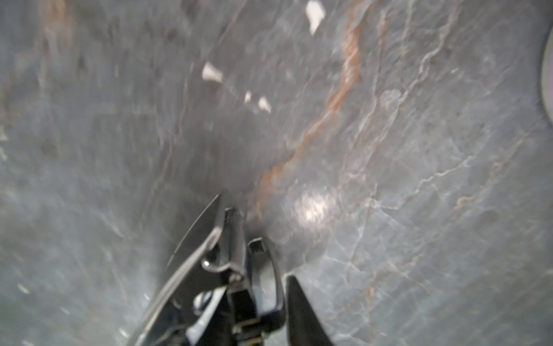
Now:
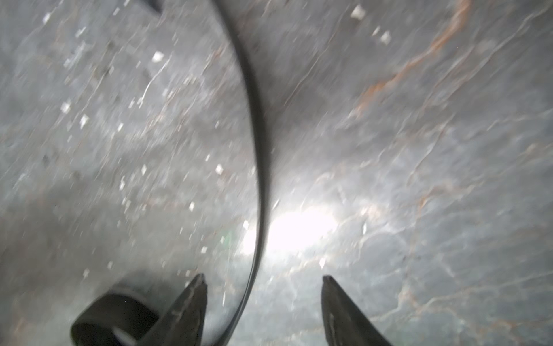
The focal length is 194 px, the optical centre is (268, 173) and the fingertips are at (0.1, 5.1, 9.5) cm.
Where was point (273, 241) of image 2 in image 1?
out of view
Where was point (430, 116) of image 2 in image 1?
[351, 193]
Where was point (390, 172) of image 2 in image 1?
[324, 272]
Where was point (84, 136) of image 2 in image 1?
out of view
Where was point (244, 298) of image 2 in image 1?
out of view
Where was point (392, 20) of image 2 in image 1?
[265, 78]
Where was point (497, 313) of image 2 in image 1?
out of view
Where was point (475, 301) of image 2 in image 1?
out of view
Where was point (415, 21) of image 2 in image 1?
[298, 76]
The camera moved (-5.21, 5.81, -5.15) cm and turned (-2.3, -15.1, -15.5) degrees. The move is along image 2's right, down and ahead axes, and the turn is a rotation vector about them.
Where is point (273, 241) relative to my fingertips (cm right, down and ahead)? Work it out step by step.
In image 1: out of view, so can't triangulate
Depth ≈ 19.0 cm
Right of the camera ≈ 0.5 cm
Down from the camera ≈ 6.2 cm
From the fingertips = (right, down, depth) - fingertips = (0.5, 6.2, 19.0) - (0.1, 5.1, 9.5) = (0.4, 1.1, 9.5) cm
Between the fingers? no
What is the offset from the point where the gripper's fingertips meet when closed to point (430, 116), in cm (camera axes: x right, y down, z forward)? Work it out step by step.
In image 1: (351, 193)
Lens distortion: small
Corrected for the turn = (351, 193) rotated by (2.3, 15.1, 15.5) degrees = (410, 220)
Parallax in y = 220 - 116 = 104 px
Pixels from centre = 220 - 173 = 47 px
Depth = (focal length · move down - pixels from centre · move ahead) / parallax = (194 · 5.81 - 47 · (-5.15)) / 104 = (1127.14 - (-242.05)) / 104 = 1369.19 / 104 = 13.2 cm
Right of the camera ≈ 11.1 cm
Down from the camera ≈ -3.6 cm
From the fingertips = (right, down, depth) - fingertips = (11.1, -3.6, 13.2) - (0.1, 5.1, 9.5) = (11.0, -8.7, 3.7) cm
Between the fingers? no
